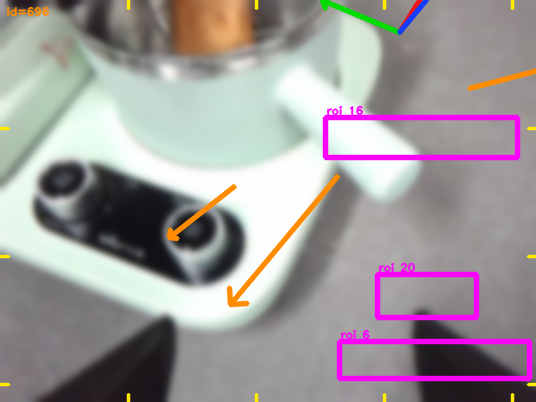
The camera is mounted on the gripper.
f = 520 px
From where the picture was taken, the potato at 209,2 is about twenty-eight centimetres away.
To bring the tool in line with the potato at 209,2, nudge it left.
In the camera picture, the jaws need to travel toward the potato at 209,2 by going up.
